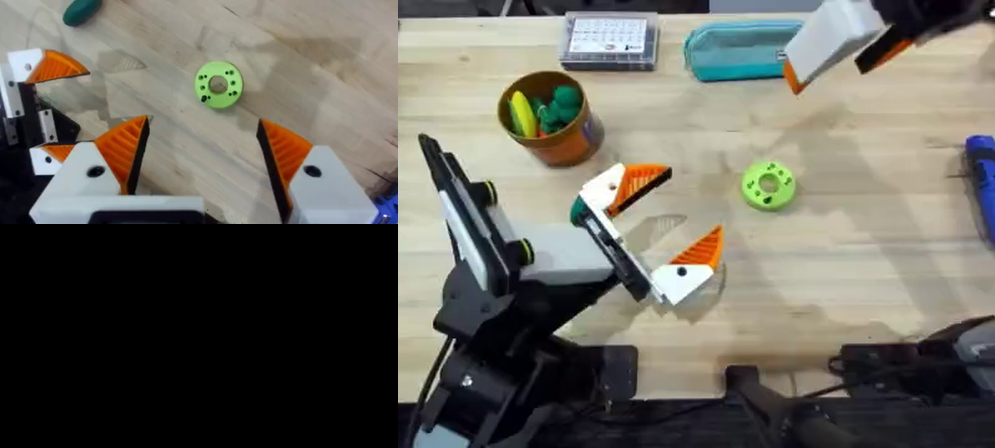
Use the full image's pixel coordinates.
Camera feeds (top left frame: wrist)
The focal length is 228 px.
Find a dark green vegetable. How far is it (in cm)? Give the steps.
Location: (81, 11)
Endpoints: (64, 13), (95, 13)
Size in the image = 95 - 64 = 31 px
Actual size ≈ 5.6 cm
Depth = focal length · actual size / size in the image = 228 · 5.6 / 31 = 41.2 cm
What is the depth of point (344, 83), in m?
0.396
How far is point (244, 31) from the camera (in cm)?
40.7
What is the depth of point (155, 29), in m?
0.436
